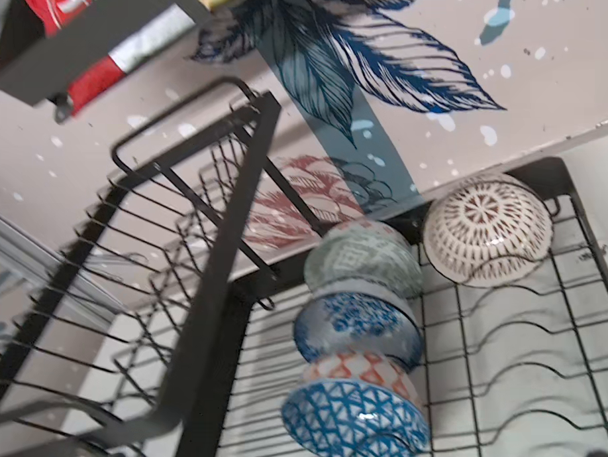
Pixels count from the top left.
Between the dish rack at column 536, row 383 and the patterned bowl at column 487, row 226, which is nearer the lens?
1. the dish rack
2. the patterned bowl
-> 1. the dish rack
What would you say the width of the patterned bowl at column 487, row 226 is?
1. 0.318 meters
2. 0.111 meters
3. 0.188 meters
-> 2. 0.111 meters
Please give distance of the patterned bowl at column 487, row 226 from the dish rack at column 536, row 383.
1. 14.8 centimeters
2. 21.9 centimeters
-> 1. 14.8 centimeters
